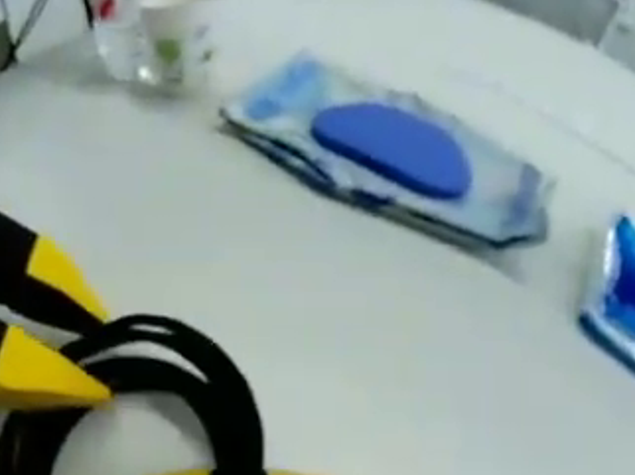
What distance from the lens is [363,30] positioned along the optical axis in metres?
0.474

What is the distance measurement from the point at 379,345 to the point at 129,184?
6.75 inches

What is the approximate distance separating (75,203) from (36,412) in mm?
137

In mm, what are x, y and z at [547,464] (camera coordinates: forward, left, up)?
(138, -102, -88)

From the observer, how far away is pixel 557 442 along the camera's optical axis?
0.145m

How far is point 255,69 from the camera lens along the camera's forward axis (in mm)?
359

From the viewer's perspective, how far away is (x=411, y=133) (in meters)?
0.272

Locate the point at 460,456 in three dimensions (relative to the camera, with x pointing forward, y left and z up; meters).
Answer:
(0.140, -0.059, -0.081)

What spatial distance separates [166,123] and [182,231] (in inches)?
4.68

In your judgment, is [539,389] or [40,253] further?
[539,389]

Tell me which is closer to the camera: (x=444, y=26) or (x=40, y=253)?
(x=40, y=253)

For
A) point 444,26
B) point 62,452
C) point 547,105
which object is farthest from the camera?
point 444,26

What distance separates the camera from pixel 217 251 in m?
0.200

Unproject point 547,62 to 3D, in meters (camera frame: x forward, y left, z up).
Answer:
(0.515, -0.351, 0.263)

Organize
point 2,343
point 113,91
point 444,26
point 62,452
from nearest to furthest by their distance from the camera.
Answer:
point 2,343 → point 62,452 → point 113,91 → point 444,26

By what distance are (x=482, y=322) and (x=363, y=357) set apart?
0.208ft

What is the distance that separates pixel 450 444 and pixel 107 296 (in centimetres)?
16.3

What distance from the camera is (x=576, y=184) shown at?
0.285 m

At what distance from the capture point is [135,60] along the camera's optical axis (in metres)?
0.329

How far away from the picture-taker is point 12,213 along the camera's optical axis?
20.9 cm

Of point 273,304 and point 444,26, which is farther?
point 444,26

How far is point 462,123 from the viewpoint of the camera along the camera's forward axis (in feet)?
0.956

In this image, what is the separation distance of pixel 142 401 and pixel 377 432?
0.092 metres
